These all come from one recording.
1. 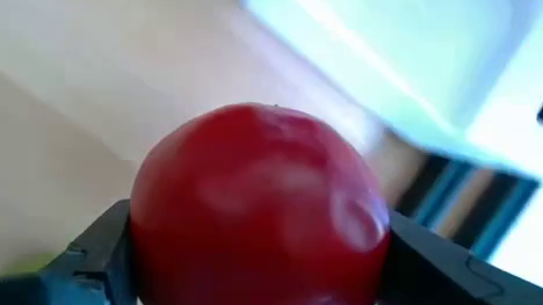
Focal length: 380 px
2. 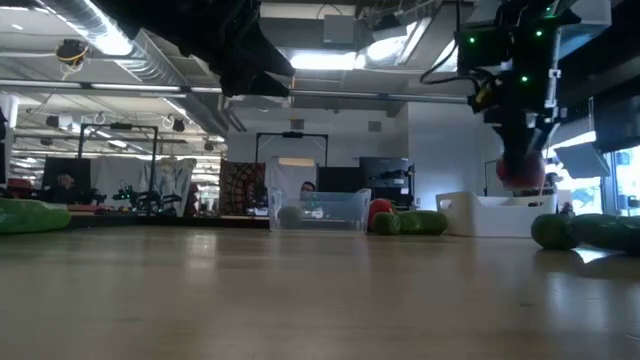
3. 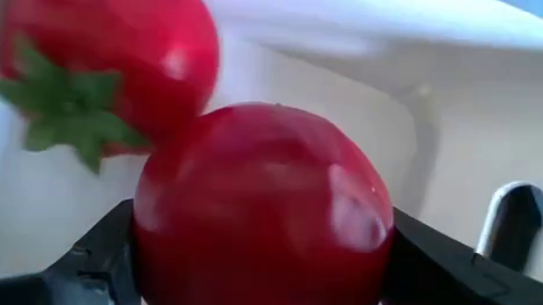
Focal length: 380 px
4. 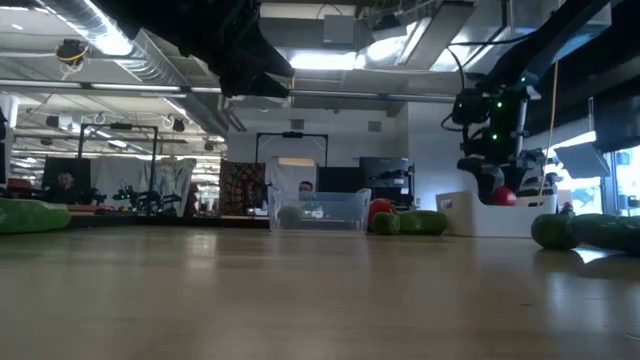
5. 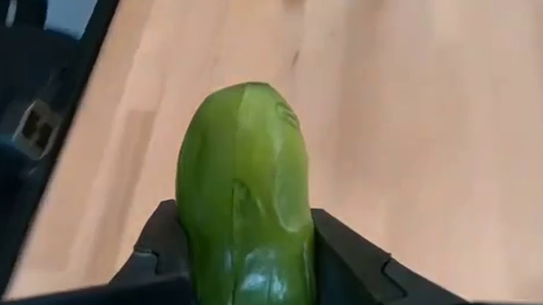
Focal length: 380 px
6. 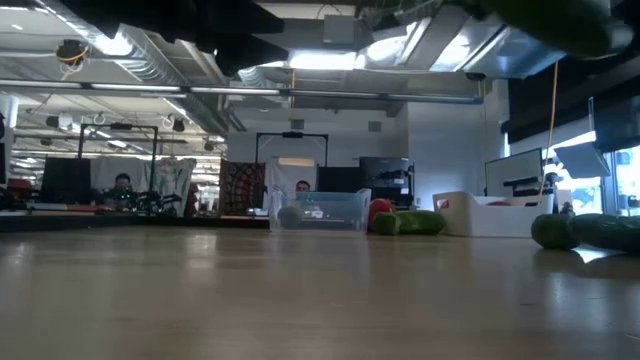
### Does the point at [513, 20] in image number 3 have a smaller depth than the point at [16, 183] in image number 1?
yes

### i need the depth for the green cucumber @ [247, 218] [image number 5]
7.8cm

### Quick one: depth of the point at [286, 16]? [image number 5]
44.2cm

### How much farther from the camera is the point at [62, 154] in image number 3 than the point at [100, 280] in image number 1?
8.4cm

